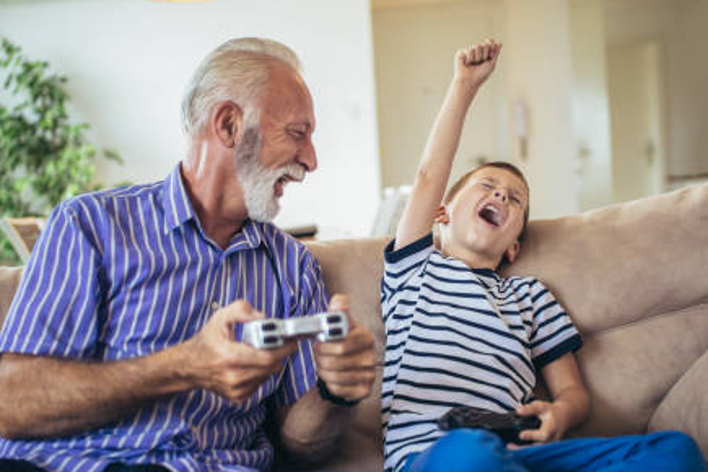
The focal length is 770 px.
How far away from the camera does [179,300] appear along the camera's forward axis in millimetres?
1245

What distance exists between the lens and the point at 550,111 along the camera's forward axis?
608cm

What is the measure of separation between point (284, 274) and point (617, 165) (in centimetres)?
441

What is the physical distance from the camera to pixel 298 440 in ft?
4.28

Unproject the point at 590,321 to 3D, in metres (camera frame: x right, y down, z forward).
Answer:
(0.47, 0.17, 1.53)

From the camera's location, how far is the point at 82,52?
5.17 m

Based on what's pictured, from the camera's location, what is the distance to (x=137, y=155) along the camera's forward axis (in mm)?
5186

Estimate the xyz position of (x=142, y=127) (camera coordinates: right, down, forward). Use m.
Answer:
(-1.42, -0.72, 5.19)

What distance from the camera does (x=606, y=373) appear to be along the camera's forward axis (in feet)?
4.91

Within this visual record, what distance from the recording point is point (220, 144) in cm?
137

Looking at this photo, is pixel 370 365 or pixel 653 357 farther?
pixel 653 357

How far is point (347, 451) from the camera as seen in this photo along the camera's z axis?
143 cm

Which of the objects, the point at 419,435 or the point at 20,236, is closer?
the point at 419,435

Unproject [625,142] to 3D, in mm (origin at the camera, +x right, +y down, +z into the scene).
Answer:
(1838, -632, 5249)

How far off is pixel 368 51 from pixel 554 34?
1.73 metres

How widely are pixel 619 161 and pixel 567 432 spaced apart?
4.21m

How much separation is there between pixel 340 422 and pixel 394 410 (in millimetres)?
112

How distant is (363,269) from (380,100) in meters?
4.61

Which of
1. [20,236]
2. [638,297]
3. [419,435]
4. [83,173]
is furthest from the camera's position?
[83,173]

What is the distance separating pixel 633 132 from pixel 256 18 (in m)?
2.64

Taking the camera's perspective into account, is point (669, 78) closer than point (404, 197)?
No

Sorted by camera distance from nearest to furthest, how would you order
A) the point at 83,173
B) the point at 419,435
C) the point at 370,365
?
the point at 370,365 < the point at 419,435 < the point at 83,173

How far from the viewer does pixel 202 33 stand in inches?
203
